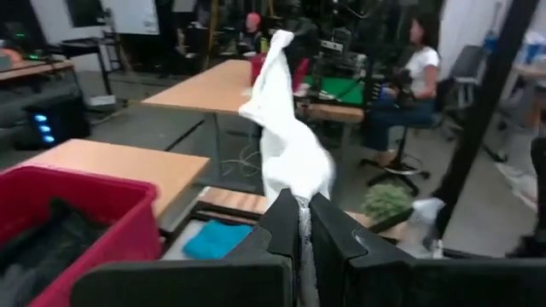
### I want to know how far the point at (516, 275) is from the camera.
3.5 cm

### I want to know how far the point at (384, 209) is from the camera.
77.0 cm

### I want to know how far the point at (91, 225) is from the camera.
74.9 cm

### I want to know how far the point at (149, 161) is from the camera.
126.3 cm

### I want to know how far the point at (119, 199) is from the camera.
72.5 cm

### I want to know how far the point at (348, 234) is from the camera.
6.9 cm

